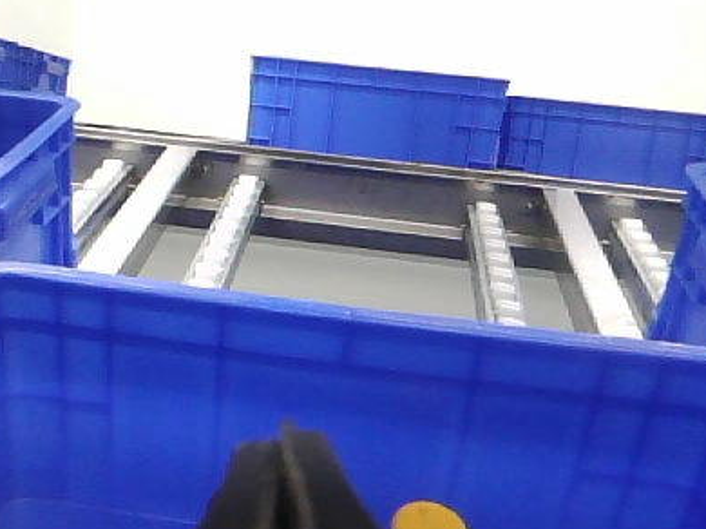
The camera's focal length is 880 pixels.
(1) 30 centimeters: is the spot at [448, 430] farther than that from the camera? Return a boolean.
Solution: true
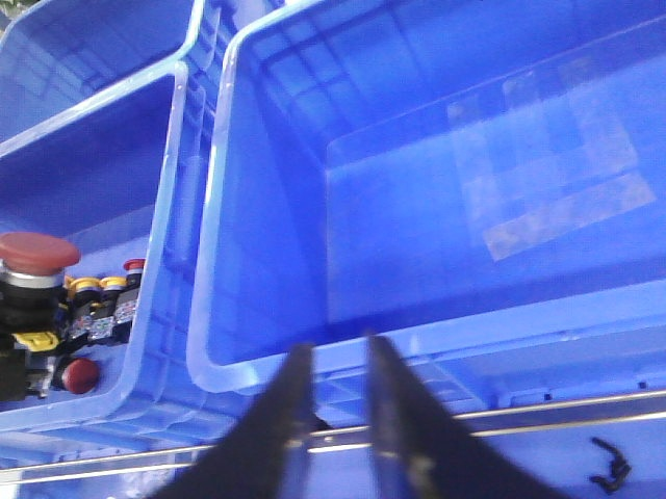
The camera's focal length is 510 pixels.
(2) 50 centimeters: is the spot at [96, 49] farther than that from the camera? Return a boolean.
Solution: true
